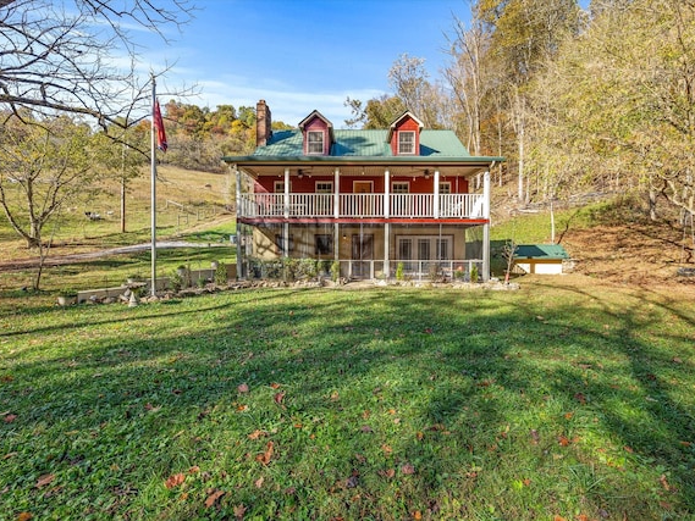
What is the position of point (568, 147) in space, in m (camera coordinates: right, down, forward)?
(8.32, -4.28, 13.59)

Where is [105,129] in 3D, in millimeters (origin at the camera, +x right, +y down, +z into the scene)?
(-4197, -2271, 6397)

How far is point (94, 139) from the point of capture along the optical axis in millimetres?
14561

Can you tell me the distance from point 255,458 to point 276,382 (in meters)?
1.61

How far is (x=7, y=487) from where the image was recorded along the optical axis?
313cm

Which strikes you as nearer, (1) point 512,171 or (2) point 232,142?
(1) point 512,171

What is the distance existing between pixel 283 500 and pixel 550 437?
281 cm

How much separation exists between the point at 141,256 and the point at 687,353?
22.9 m

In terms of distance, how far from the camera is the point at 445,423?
408 cm

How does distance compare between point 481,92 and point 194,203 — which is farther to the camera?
point 194,203

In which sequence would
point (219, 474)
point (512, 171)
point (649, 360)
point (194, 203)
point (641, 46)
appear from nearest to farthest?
point (219, 474) < point (649, 360) < point (641, 46) < point (512, 171) < point (194, 203)

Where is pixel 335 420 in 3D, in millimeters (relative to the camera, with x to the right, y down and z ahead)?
(-137, 1815, 4140)

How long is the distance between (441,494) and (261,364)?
3.51 metres

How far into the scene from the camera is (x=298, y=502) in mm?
2993

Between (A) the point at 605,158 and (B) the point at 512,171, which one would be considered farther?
(B) the point at 512,171

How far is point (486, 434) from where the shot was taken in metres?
3.87

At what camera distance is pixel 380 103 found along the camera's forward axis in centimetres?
3870

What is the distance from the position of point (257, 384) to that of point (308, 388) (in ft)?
2.40

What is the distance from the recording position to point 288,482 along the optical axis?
320 centimetres

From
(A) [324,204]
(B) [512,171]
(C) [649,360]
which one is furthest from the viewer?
(B) [512,171]

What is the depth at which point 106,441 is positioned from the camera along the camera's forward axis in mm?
3756

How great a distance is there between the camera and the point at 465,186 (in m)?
18.2

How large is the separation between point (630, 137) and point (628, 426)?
11734mm
